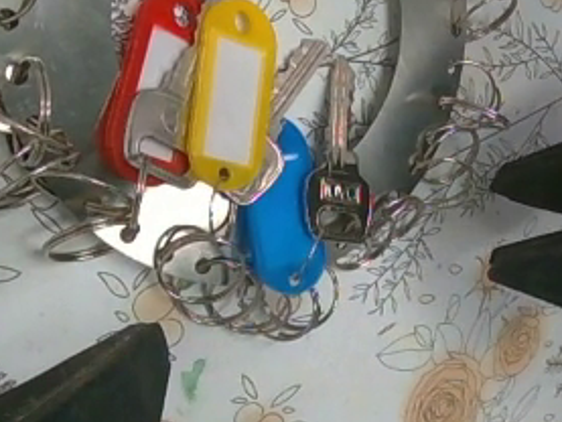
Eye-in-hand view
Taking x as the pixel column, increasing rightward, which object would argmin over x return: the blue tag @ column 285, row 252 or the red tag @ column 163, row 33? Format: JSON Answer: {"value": "the red tag"}
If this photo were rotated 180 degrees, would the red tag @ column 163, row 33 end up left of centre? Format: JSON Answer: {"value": "no"}
